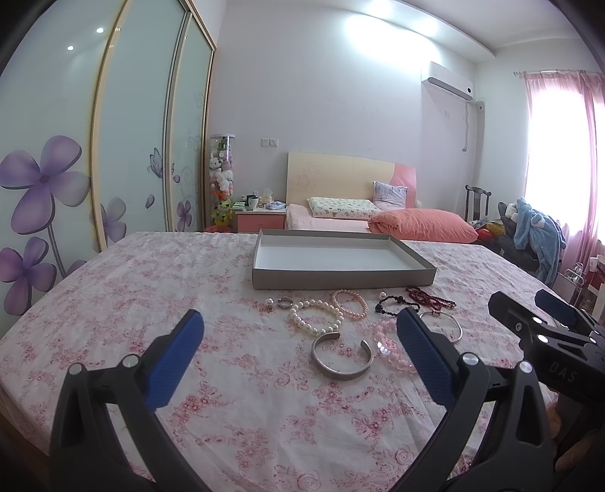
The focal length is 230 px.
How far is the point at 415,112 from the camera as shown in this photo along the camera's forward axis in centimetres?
220.8

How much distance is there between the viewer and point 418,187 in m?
2.537

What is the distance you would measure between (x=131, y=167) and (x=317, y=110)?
188.1cm

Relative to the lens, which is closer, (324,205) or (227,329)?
(227,329)

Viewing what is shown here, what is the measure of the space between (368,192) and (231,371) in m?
2.451

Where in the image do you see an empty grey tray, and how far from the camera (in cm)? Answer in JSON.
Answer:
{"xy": [342, 282], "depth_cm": 35.7}

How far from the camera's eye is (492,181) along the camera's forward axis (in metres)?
2.183

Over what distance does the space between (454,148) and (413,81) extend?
103.0cm

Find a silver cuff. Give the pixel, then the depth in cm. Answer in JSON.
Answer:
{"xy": [342, 369], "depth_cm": 21.3}

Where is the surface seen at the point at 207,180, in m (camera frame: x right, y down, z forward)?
(-0.993, -0.701, 2.240)

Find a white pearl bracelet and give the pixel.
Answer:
(315, 319)

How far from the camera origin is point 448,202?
2659mm

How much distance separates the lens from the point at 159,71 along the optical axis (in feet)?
3.099

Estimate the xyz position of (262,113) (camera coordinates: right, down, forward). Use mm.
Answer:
(-404, -1365, 2076)

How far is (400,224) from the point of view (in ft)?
4.320

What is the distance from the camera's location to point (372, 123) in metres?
2.225

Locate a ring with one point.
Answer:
[285,302]

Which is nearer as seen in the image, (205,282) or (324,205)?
(205,282)

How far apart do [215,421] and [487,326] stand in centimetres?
38.2

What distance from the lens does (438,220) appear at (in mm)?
1350
